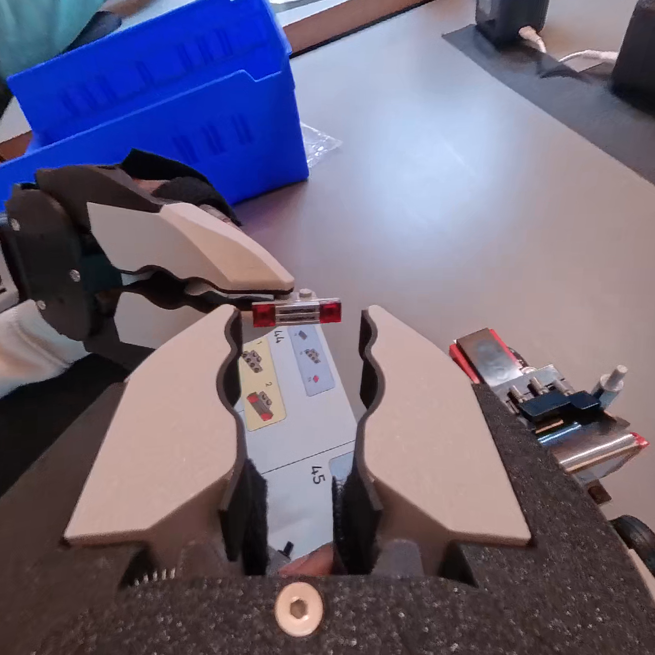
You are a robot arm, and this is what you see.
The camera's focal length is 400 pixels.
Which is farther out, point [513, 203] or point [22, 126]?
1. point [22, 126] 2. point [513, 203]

1

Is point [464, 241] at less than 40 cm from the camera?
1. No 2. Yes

2

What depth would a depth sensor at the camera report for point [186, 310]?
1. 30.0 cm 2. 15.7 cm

2

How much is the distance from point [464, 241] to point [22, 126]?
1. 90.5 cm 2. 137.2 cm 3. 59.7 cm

3

